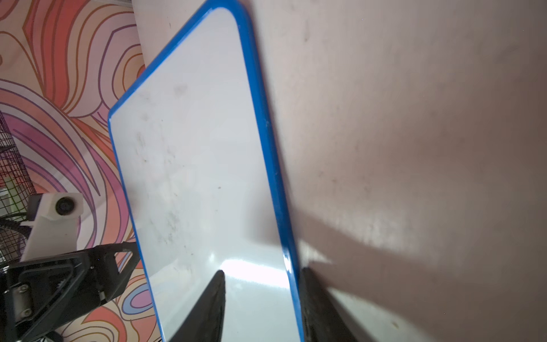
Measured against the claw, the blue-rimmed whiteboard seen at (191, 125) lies left.
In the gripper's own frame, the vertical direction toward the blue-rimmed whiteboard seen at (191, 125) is up.
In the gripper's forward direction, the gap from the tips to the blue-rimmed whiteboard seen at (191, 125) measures 0.07 metres.
